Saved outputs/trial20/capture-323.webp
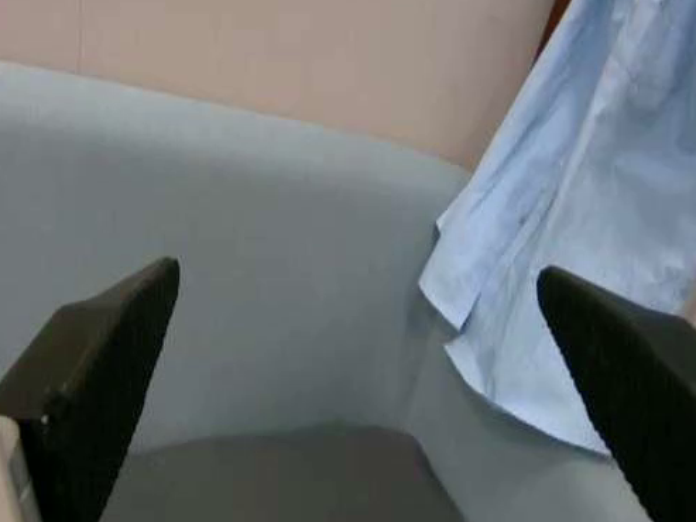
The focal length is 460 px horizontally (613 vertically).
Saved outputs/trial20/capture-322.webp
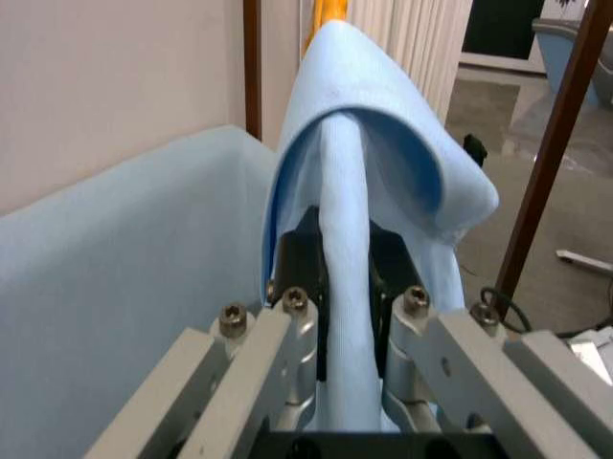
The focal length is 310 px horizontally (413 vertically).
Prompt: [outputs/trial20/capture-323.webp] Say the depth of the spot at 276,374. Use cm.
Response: It's about 72.3 cm away.

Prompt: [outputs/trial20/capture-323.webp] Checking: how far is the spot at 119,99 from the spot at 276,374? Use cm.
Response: Around 37.6 cm.

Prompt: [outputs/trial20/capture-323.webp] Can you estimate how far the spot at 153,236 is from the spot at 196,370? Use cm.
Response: The distance is about 17.4 cm.

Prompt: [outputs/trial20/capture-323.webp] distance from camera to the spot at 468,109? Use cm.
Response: Its depth is about 82.9 cm.

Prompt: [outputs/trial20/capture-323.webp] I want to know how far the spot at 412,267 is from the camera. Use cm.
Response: I'd estimate 76.1 cm.

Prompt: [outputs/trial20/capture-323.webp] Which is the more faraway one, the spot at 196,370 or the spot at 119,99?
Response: The spot at 196,370 is farther.

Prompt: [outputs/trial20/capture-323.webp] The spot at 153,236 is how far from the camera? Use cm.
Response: It's 57.5 cm away.

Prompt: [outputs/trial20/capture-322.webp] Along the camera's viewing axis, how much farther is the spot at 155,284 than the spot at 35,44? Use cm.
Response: Around 15.0 cm, I think.

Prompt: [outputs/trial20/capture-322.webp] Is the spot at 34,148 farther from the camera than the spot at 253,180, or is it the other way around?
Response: That would be the spot at 253,180.

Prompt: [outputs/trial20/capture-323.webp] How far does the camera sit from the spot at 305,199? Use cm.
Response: About 64.9 cm from the camera.

